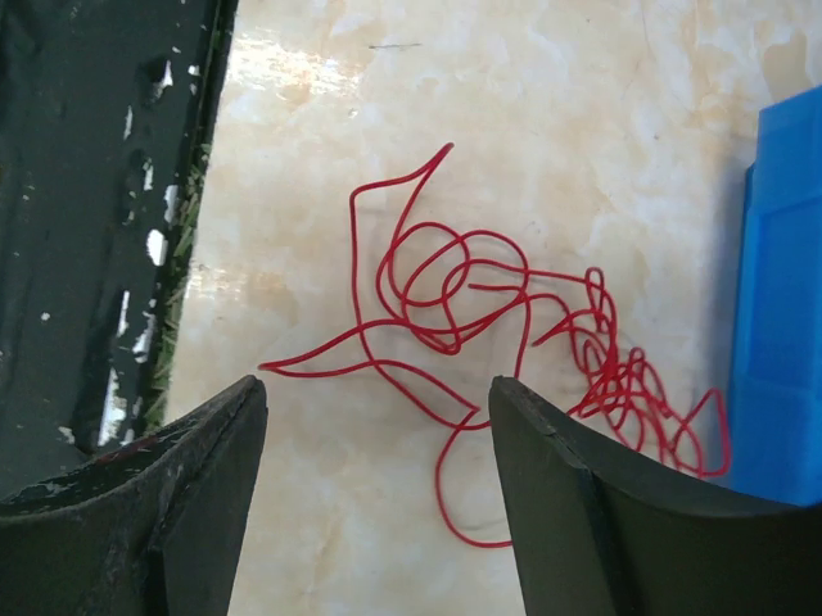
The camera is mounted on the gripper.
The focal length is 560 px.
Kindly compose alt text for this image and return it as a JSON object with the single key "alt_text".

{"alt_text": "A tangled red cord on a cream-coloured surface, with two black gripper fingers in the foreground and a blue plastic object at the right."}

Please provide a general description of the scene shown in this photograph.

A tangled length of thin red cord lies on a pale, cream-coloured surface with a faint mottled pattern. A bright blue plastic object stands at the right edge, and a dark, glossy material covers the left side. Two black gripper fingers extend into view from the bottom of the image.

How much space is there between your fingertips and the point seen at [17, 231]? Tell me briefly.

0.133 m away.

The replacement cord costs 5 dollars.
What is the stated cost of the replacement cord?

The stated cost of the replacement cord is 5 dollars.

